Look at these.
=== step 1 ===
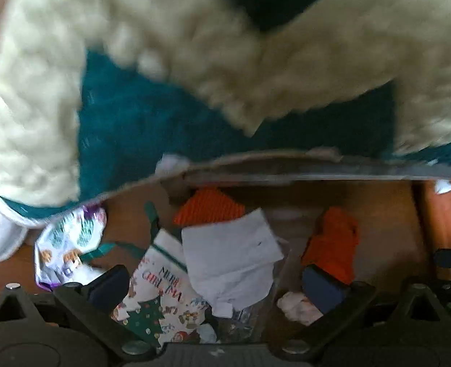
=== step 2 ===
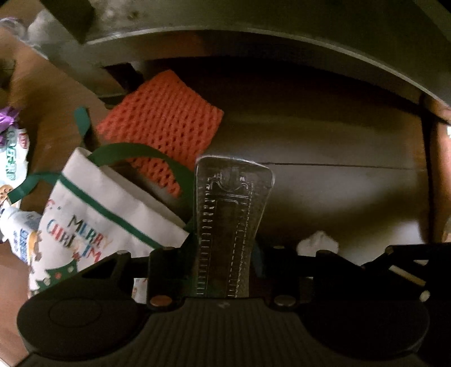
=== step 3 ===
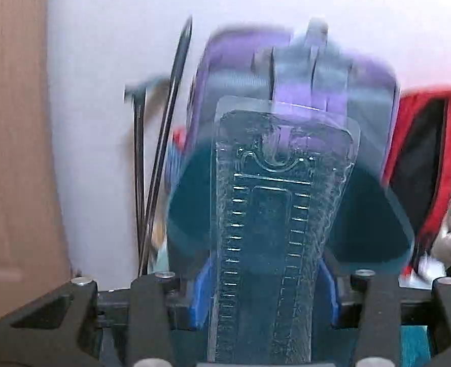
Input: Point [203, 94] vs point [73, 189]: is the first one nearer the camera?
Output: Yes.
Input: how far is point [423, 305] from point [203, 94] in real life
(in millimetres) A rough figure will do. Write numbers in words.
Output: Four hundred sixty-four millimetres.
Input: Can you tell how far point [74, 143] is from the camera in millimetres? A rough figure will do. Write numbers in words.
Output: Seven hundred ninety-two millimetres.
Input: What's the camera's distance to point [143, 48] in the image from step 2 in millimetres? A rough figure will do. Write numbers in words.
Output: Ninety-four millimetres.
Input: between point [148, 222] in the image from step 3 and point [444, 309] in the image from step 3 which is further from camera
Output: Point [148, 222] in the image from step 3.
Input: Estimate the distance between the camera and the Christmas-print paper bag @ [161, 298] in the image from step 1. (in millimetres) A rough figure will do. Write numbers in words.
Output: Three hundred thirty-four millimetres.
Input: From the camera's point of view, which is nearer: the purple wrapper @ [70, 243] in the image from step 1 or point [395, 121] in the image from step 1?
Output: Point [395, 121] in the image from step 1.
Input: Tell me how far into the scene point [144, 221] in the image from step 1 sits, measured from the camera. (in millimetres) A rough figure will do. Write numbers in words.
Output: Four hundred seventeen millimetres.
